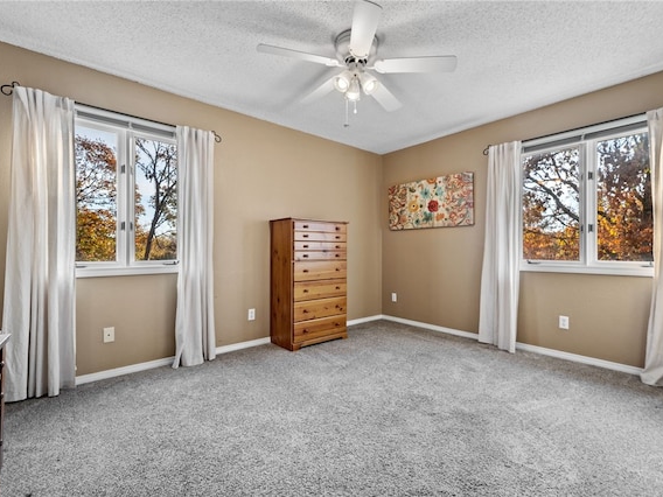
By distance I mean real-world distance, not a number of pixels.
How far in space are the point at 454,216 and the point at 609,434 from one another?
2.63 metres

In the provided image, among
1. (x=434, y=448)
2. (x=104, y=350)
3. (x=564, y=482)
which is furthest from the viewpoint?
(x=104, y=350)

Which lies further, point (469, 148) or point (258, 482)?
point (469, 148)

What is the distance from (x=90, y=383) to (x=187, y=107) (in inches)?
101

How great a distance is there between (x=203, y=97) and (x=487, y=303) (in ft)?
12.0

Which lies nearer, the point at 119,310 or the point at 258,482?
the point at 258,482

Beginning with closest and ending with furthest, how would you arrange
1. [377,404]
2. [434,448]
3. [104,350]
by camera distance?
[434,448]
[377,404]
[104,350]

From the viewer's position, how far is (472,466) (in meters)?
1.62

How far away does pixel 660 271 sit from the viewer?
99.4 inches

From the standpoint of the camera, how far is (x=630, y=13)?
6.50 feet

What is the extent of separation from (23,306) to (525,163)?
15.0ft

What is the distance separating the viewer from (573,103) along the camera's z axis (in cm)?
309

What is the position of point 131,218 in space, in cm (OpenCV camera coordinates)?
(-176, -26, 295)

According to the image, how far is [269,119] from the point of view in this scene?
12.3 feet

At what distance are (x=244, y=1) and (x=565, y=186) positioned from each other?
322 cm

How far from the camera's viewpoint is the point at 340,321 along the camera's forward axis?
12.8 feet

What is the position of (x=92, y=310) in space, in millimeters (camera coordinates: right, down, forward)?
(-1939, 508, 2732)

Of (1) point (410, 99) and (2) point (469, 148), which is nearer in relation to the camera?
(1) point (410, 99)

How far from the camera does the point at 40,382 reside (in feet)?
7.84

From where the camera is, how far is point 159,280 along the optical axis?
307 cm

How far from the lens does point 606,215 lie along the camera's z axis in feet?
9.67

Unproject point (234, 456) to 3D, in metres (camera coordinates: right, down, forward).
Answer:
(-0.50, 1.08, 1.73)

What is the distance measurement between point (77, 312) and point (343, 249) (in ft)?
8.50
